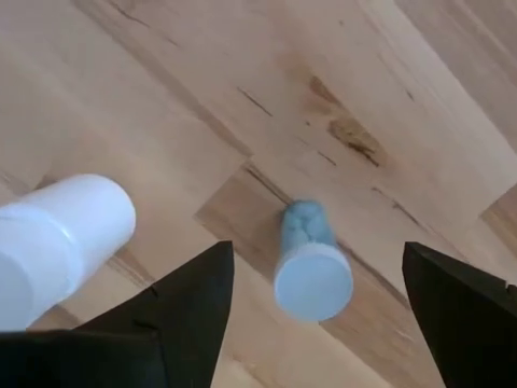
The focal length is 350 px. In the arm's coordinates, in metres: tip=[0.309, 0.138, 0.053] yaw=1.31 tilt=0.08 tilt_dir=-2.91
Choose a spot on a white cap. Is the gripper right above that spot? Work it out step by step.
White cap: at (310, 268)
Going straight down, the gripper lands at: (321, 249)
Offset right in the image ~ -0.004 m
Offset up in the image ~ -0.006 m
Image right, in the arm's axes = (cos(yaw), sin(yaw)) = (cos(1.31), sin(1.31)) = (0.258, 0.966)
Image up, in the arm's axes = (-sin(yaw), cos(yaw)) = (-0.966, 0.258)
Move = offset right * image right + offset up * image up = -0.004 * (0.258, 0.966) + (-0.006) * (-0.966, 0.258) = (0.005, -0.005) m
New position = tip + move = (0.309, 0.138) + (0.005, -0.005) = (0.314, 0.133) m
Length of the move = sqrt(0.005**2 + (-0.005)**2) = 0.007 m
Lined up (within 0.02 m)? 0.007 < 0.02, so yes
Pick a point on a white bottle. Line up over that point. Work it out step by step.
White bottle: at (31, 253)
Going straight down, the gripper lands at: (321, 249)
Offset right in the image ~ -0.090 m
Offset up in the image ~ 0.001 m
Image right, in the arm's axes = (cos(yaw), sin(yaw)) = (cos(1.31), sin(1.31)) = (0.258, 0.966)
Image up, in the arm's axes = (-sin(yaw), cos(yaw)) = (-0.966, 0.258)
Move = offset right * image right + offset up * image up = -0.090 * (0.258, 0.966) + 0.001 * (-0.966, 0.258) = (-0.024, -0.087) m
New position = tip + move = (0.309, 0.138) + (-0.024, -0.087) = (0.285, 0.051) m
Length of the move = sqrt((-0.024)**2 + (-0.087)**2) = 0.090 m
Lined up before moving (within 0.02 m)? 0.090 >= 0.02, so no
